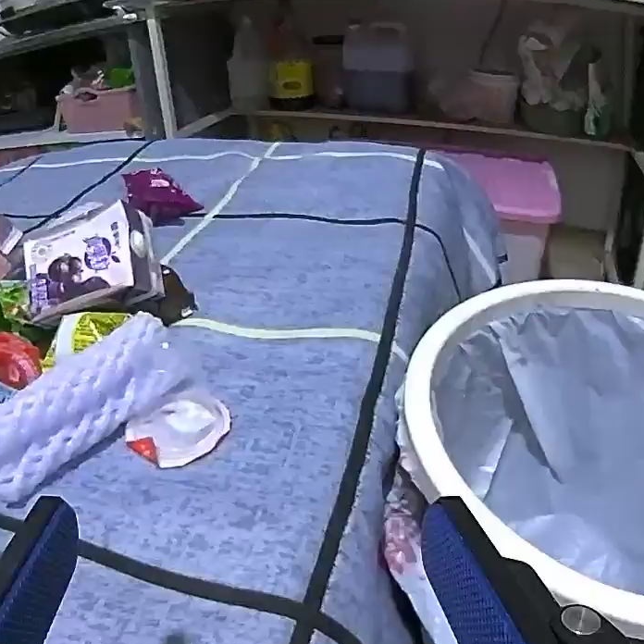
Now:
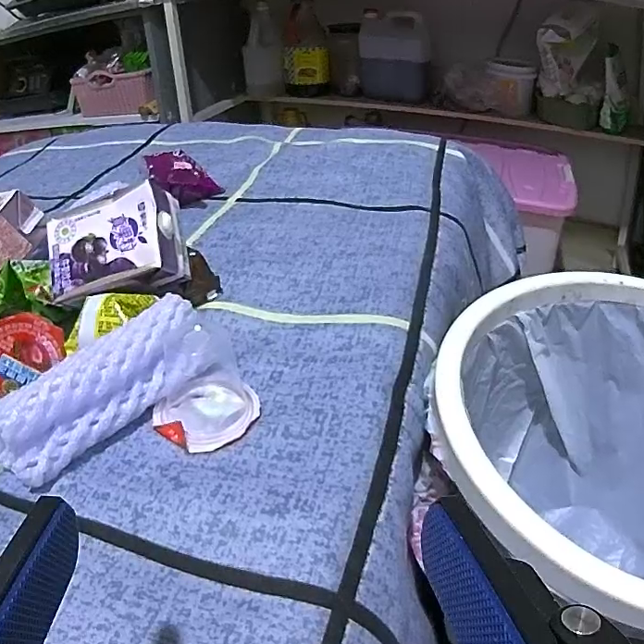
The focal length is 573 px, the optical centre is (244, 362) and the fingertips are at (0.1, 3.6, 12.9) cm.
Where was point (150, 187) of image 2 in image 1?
[122, 207]
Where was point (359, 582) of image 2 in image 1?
[325, 593]
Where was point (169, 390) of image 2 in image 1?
[142, 406]
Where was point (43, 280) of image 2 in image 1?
[21, 300]
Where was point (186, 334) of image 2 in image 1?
[155, 351]
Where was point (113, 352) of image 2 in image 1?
[85, 370]
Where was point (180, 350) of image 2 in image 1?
[151, 366]
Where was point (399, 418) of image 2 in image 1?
[368, 430]
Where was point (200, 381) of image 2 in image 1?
[172, 397]
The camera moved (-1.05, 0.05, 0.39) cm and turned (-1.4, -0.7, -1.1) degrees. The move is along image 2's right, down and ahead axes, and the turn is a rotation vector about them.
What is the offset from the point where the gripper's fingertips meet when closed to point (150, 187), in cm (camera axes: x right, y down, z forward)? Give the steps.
Match in image 1: (122, 207)
Lens distortion: too large to triangulate
Estimated depth: about 28.5 cm
Right of the camera: about -4.9 cm
Down from the camera: about -9.1 cm
From the fingertips = (right, down, depth) - fingertips = (-4.9, -9.1, 28.5) - (0.1, 3.6, 12.9) = (-5.0, -12.7, 15.6) cm
Would the fingertips close on that exact spot? no
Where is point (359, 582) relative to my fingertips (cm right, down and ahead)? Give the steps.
Match in image 1: (325, 593)
Lens distortion: too large to triangulate
Estimated depth: about 18.2 cm
Right of the camera: about 3.9 cm
Down from the camera: about 7.5 cm
From the fingertips = (right, down, depth) - fingertips = (3.9, 7.5, 18.2) - (0.1, 3.6, 12.9) = (3.8, 3.9, 5.3) cm
Would the fingertips close on that exact spot? no
